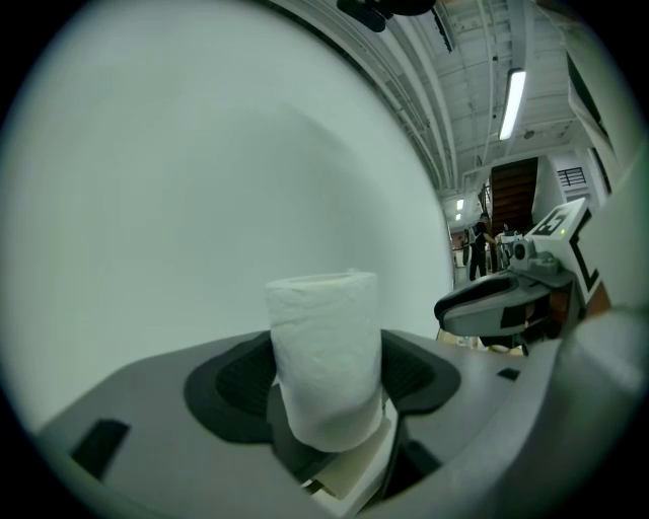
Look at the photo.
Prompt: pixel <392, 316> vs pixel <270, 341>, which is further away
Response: Pixel <392, 316>

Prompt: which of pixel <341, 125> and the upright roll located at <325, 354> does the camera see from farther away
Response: Pixel <341, 125>

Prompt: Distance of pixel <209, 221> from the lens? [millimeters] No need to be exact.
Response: Approximately 110 mm

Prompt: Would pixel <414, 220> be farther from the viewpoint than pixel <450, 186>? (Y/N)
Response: N

